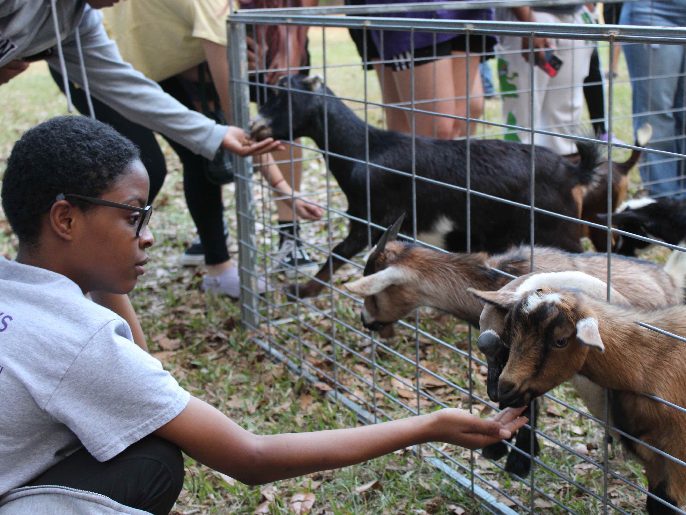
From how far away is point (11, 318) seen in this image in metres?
1.74

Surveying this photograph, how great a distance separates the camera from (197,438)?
1.80 meters

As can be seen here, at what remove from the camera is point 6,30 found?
2.81 meters

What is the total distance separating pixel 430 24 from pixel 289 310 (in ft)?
7.46

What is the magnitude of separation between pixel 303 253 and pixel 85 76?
1.97 meters

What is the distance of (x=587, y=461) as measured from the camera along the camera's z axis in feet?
7.43

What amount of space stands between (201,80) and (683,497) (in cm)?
343

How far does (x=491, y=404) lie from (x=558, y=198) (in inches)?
53.6

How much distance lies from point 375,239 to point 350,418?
3.48 ft

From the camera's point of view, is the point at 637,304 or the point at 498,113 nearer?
the point at 637,304

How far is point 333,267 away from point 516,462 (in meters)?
1.55

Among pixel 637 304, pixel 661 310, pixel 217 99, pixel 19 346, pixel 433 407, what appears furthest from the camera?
pixel 217 99

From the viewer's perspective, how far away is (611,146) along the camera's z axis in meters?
1.76

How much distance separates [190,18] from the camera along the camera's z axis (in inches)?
164

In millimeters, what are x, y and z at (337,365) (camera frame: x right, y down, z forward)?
(-23, 489, 3444)

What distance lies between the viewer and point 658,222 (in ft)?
12.4

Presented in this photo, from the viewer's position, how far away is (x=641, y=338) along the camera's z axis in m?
2.00

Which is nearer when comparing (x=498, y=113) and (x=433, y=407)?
(x=433, y=407)

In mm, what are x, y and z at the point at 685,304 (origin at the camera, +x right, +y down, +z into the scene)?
(1014, 140, 2215)

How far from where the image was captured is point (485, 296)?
7.04ft

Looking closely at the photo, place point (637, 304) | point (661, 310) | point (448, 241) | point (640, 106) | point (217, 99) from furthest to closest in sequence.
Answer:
point (640, 106)
point (217, 99)
point (448, 241)
point (637, 304)
point (661, 310)

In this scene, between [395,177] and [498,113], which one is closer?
[395,177]

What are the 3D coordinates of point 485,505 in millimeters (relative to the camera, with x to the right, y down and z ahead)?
(500, 865, 2636)
